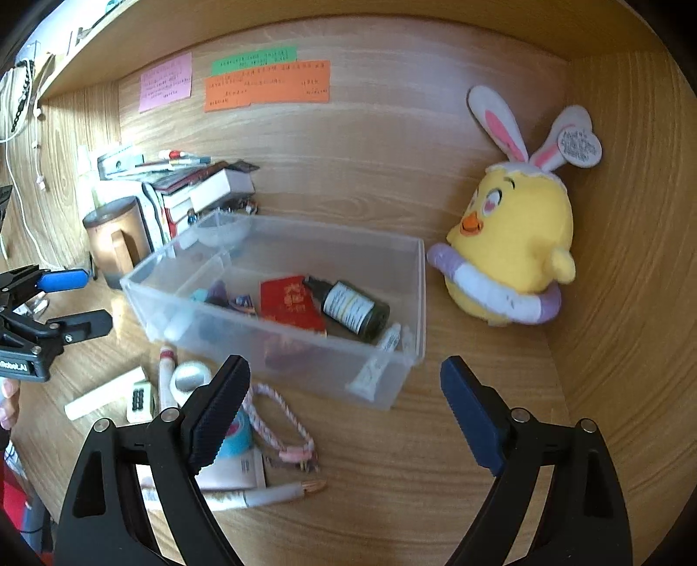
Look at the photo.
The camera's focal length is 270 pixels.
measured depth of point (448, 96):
10.0 inches
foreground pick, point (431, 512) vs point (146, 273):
Point (431, 512)
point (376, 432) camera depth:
7.1 inches
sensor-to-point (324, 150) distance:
13.2 inches
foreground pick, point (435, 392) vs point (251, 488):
Point (251, 488)
